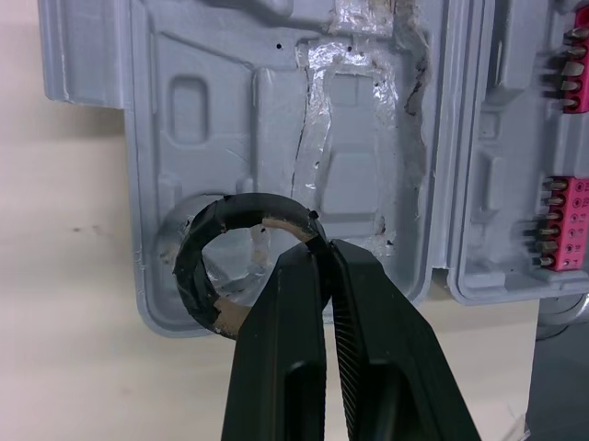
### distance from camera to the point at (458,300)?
Around 174 millimeters

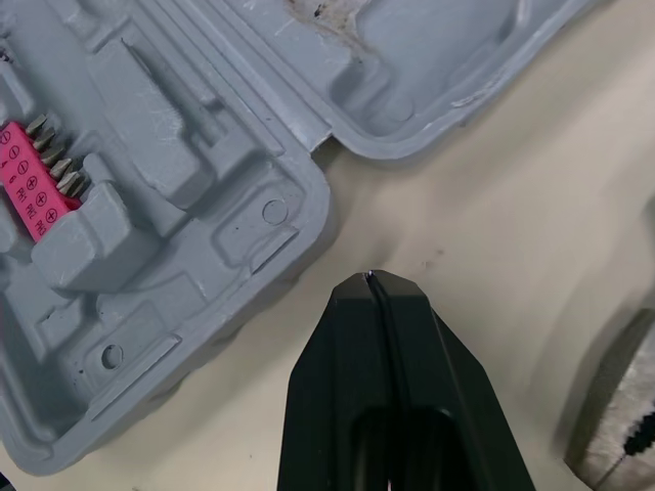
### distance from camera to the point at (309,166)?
Around 107 millimeters

